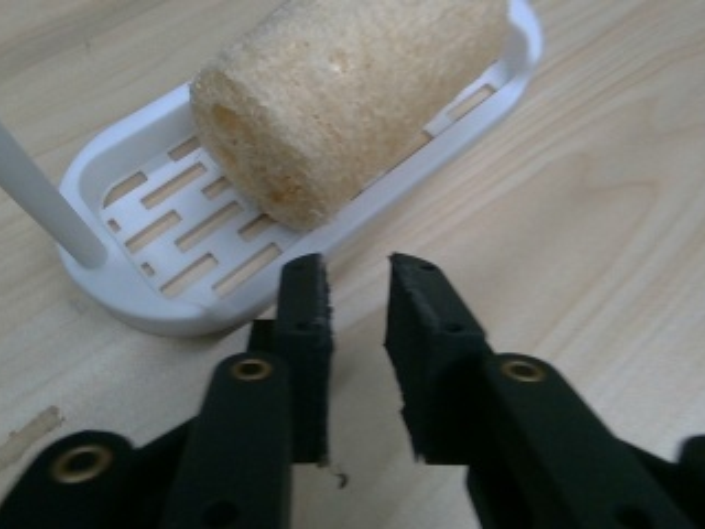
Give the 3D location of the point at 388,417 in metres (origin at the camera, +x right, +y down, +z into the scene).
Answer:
(0.009, 0.040, 0.124)

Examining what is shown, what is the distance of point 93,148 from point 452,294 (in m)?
0.105

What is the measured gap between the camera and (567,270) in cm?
14.7

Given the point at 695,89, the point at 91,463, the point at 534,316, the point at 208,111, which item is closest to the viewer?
the point at 91,463

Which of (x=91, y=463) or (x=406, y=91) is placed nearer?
(x=91, y=463)

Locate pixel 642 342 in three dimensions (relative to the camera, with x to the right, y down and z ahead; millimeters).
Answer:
(81, 22, 140)

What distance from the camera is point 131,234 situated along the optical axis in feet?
0.438

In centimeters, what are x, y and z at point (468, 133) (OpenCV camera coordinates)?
(3.7, -4.2, 15.7)

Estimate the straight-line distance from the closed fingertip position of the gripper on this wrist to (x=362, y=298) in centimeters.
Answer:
2.2

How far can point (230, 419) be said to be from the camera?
59 millimetres

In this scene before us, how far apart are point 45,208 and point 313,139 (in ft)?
0.189

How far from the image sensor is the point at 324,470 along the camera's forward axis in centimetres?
11.8

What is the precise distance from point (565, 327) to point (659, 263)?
3.9cm

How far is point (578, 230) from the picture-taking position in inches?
6.00

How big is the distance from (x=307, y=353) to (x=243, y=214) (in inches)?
2.97

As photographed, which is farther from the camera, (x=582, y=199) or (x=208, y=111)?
(x=582, y=199)

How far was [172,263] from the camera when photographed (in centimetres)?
13.2

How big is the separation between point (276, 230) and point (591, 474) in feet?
0.339

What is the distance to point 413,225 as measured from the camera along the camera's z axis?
14.7cm

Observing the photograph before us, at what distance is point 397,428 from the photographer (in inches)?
4.87

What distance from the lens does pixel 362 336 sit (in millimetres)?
132

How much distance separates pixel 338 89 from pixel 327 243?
0.044 m

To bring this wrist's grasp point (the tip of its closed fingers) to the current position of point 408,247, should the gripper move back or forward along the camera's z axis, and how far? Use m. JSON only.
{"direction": "forward", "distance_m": 0.030}

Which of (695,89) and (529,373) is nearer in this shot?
(529,373)

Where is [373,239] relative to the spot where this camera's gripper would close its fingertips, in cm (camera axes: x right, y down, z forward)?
(0.5, -1.5, 3.0)

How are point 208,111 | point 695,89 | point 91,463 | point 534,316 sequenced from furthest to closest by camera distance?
1. point 695,89
2. point 534,316
3. point 208,111
4. point 91,463

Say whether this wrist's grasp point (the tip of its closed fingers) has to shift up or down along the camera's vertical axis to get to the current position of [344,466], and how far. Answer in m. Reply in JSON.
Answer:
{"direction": "down", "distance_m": 0.043}
